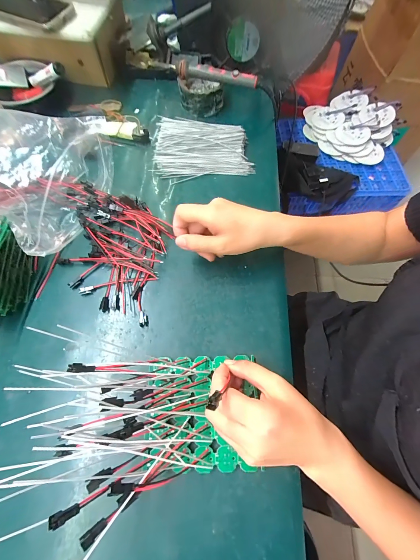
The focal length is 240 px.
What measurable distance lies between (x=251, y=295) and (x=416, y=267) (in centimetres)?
17.0

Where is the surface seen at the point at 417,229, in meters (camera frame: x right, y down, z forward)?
(0.246, -0.059, 0.286)

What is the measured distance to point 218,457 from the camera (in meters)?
0.241

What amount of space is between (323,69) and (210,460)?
1.380 metres

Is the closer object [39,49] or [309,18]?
[39,49]

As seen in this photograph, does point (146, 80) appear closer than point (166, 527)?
No

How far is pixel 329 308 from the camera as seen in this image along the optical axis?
0.430m

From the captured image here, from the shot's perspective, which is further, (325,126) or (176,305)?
(325,126)

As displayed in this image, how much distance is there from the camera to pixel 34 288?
31.6 cm

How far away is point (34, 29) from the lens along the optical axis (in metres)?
0.382

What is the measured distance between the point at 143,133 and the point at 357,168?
80.9 cm

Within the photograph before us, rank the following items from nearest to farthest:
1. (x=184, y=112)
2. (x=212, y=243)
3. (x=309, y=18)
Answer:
(x=212, y=243) < (x=184, y=112) < (x=309, y=18)

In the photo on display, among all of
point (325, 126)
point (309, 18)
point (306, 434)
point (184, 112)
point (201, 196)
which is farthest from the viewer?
point (325, 126)

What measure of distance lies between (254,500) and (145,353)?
0.183 metres

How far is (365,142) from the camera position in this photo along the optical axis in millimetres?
880

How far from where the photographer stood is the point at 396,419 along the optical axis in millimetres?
226

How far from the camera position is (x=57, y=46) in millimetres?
406

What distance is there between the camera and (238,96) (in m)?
0.445

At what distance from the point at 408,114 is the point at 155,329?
146.4cm

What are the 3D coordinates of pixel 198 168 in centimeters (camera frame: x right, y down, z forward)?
(-1.9, -18.5, 40.0)

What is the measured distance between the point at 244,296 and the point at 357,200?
2.596ft

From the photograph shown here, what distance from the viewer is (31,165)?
0.842 feet

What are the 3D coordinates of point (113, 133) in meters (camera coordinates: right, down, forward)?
(-0.169, -0.257, 0.423)
